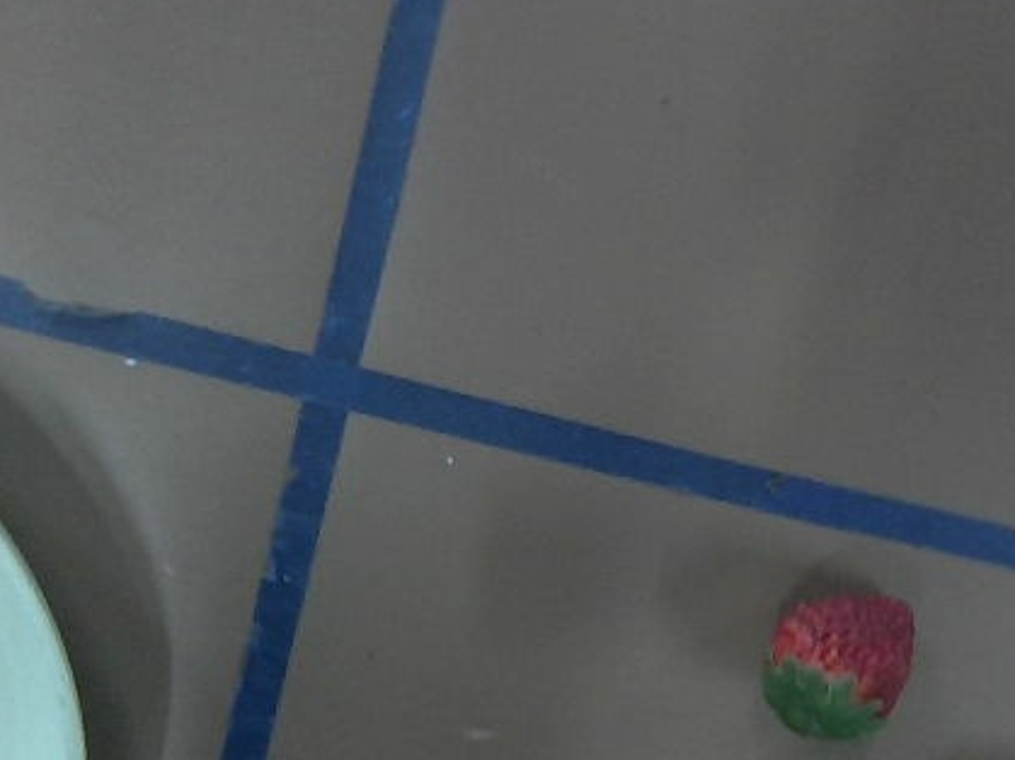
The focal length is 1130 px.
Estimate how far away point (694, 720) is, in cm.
26.9
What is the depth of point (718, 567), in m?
0.260
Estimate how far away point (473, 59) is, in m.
0.226
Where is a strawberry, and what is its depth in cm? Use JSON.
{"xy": [834, 671], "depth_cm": 24.1}
